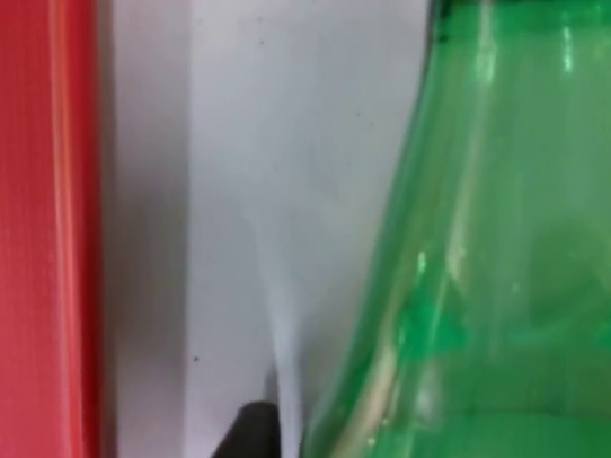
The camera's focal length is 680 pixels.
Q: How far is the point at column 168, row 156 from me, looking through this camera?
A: roughly 10.9 centimeters
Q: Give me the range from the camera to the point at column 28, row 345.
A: roughly 11.3 centimeters
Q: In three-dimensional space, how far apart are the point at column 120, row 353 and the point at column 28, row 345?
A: roughly 1.5 centimeters
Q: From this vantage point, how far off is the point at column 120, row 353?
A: roughly 11.8 centimeters
